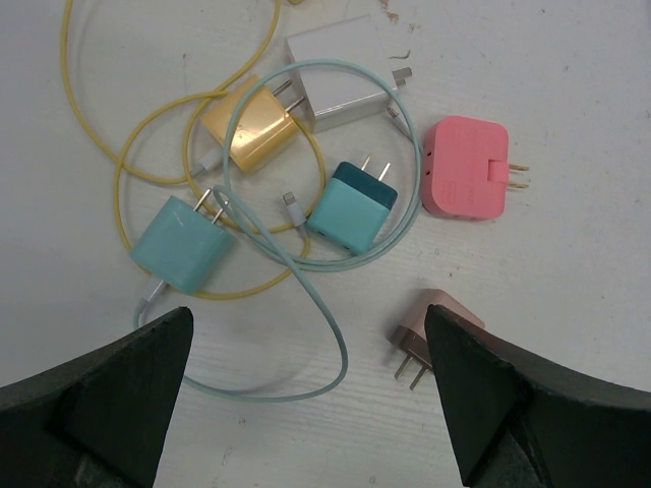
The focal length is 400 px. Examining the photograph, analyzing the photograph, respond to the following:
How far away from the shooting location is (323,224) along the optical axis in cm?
23.2

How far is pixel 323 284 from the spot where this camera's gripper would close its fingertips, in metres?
0.108

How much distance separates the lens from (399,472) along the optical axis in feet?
0.842

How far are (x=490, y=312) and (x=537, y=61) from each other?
186mm

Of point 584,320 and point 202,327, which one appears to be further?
point 584,320

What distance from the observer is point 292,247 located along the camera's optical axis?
254 mm

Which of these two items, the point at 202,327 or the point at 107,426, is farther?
the point at 202,327

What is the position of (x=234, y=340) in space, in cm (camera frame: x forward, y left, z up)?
(24.6, 6.1, -5.8)

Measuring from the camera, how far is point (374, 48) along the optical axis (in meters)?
0.239

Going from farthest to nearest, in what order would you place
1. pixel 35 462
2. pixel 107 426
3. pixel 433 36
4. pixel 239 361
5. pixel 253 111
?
pixel 433 36
pixel 239 361
pixel 253 111
pixel 107 426
pixel 35 462

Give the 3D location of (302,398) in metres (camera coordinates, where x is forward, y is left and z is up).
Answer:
(0.236, 0.018, -0.090)

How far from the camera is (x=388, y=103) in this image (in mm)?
252

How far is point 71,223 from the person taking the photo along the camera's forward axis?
235 millimetres

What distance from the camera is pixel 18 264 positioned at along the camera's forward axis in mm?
230

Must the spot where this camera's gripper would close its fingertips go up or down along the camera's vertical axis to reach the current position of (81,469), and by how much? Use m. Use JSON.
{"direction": "down", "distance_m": 0.021}

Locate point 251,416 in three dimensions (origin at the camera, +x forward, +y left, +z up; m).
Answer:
(0.245, 0.050, -0.105)

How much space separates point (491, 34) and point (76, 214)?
11.92 inches

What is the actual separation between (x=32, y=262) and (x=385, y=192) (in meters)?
0.212

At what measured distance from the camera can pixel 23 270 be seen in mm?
230

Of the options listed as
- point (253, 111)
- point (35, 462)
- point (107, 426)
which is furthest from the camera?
point (253, 111)

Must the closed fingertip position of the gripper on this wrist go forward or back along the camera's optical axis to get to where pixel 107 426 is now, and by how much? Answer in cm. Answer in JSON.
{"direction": "back", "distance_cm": 5.9}

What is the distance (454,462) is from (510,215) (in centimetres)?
17.2

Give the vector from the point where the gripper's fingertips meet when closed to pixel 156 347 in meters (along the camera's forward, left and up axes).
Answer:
(-0.033, 0.043, -0.005)

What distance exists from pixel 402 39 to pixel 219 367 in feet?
0.819

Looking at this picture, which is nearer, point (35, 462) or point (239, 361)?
point (35, 462)

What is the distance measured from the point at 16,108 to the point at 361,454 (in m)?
0.300

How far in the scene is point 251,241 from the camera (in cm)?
25.1
